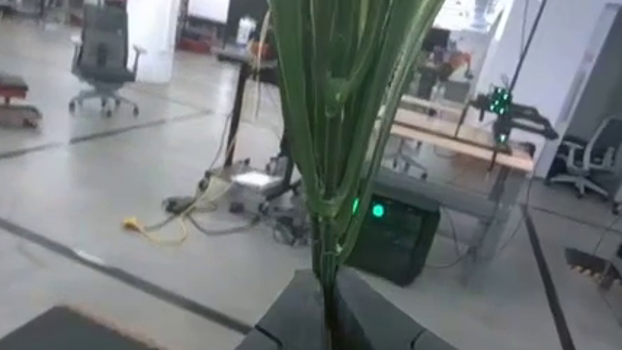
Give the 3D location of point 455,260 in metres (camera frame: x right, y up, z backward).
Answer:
(0.971, -0.584, -3.233)

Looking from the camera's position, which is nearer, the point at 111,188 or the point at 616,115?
the point at 111,188

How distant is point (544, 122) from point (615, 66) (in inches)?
94.34

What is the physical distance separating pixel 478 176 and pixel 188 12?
346.3 cm

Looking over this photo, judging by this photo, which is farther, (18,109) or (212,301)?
(18,109)

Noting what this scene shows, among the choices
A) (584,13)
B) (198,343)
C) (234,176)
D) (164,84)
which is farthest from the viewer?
(164,84)

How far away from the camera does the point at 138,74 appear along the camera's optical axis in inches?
200.38

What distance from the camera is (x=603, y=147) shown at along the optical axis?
4.986 m

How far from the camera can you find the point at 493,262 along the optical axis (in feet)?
11.162

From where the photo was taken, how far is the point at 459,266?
3187 mm

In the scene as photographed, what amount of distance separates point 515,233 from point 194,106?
349.9 cm

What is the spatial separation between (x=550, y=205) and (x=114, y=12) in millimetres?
4873

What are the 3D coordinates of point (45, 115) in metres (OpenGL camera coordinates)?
(-2.415, 0.543, -4.175)

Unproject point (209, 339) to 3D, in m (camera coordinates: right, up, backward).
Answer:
(-0.432, -0.700, -1.950)

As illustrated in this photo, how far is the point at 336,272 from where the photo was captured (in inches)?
3.97

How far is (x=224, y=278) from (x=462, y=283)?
1.503 metres

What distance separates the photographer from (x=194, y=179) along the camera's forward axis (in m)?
3.601

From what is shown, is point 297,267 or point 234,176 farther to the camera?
point 234,176

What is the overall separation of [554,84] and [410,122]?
2.737m

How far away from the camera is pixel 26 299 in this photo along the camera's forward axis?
1896mm

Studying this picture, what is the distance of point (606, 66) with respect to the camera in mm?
4847

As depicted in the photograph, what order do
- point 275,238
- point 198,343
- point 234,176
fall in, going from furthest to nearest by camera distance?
point 234,176 > point 275,238 > point 198,343

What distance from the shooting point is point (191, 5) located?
16.322 feet
